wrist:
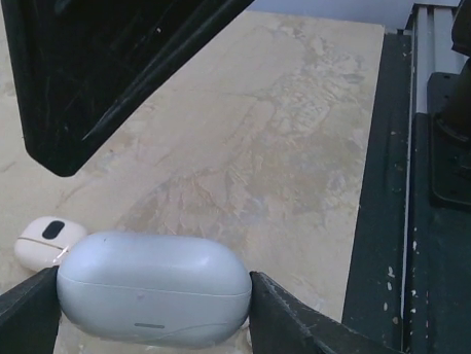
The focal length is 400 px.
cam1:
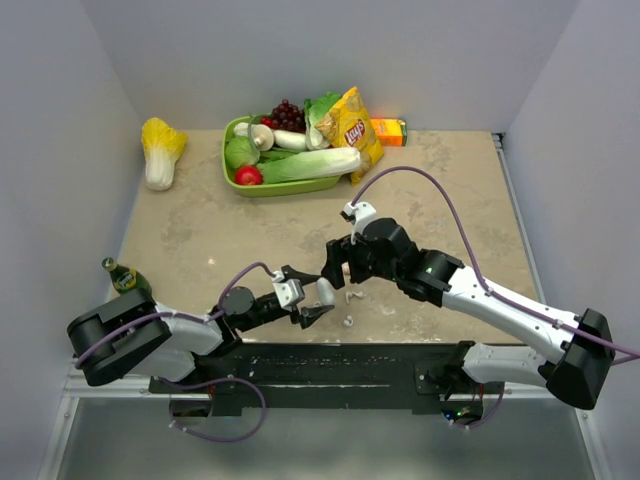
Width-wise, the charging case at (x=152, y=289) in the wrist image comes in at 4cm.
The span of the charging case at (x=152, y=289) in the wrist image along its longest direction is 6cm.
